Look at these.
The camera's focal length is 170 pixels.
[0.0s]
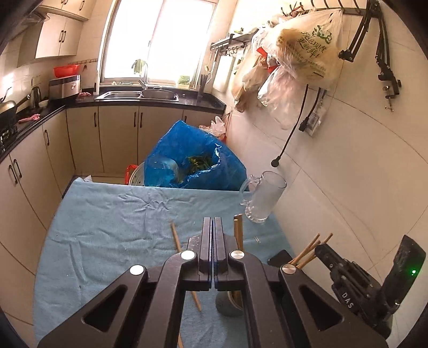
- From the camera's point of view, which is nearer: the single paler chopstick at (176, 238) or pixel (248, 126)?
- the single paler chopstick at (176, 238)
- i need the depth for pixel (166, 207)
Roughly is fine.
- 459 millimetres
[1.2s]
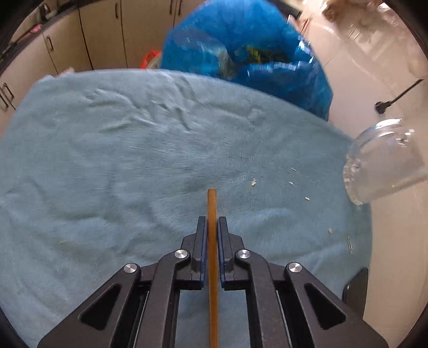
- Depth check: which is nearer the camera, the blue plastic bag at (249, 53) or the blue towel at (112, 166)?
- the blue towel
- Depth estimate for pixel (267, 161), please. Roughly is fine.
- 170 millimetres
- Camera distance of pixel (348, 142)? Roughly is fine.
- 238 millimetres
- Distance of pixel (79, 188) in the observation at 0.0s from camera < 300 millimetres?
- nope
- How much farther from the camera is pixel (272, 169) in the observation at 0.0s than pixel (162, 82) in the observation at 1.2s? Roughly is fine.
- 556 millimetres
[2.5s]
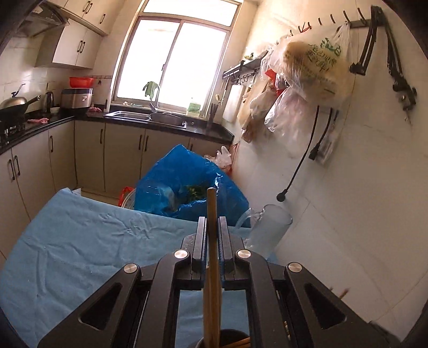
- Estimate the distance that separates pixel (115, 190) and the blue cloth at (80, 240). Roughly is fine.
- 1268 millimetres
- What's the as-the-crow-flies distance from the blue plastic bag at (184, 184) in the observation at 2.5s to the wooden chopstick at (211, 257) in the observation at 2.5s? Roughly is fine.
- 619 millimetres
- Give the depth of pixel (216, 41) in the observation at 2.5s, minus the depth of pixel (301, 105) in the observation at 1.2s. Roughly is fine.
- 1111 millimetres
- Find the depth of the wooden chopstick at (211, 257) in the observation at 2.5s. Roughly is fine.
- 119 millimetres
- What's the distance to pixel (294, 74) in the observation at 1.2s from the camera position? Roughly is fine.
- 218 millimetres
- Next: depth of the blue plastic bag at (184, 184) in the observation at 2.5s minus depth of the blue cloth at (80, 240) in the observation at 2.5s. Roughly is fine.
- 456 millimetres
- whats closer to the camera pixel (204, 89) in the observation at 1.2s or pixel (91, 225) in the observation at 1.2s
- pixel (91, 225) in the observation at 1.2s
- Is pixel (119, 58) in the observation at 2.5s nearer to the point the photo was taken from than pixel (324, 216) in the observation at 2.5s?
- nope
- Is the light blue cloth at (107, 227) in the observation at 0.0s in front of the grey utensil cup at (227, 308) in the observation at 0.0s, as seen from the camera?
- nope
